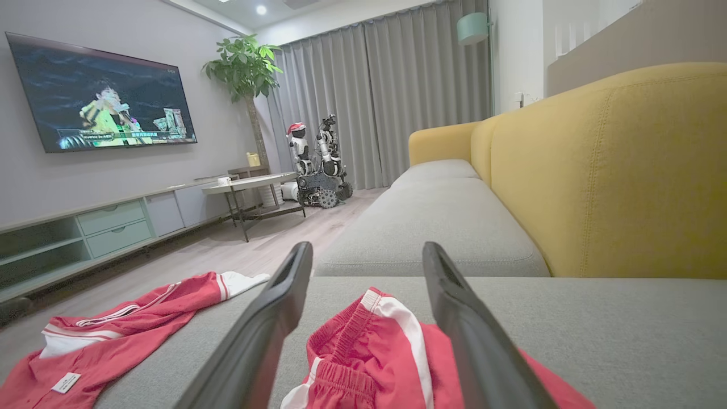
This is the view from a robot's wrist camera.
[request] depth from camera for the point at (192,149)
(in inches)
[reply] Somewhere near 110.1 in.
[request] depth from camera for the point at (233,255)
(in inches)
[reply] Somewhere near 76.3 in.
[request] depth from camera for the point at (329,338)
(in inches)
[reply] Somewhere near 12.4 in.
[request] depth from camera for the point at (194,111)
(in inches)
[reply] Somewhere near 111.6 in.
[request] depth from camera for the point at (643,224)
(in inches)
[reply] Somewhere near 18.0 in.
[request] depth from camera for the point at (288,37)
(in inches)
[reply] Somewhere near 145.1 in.
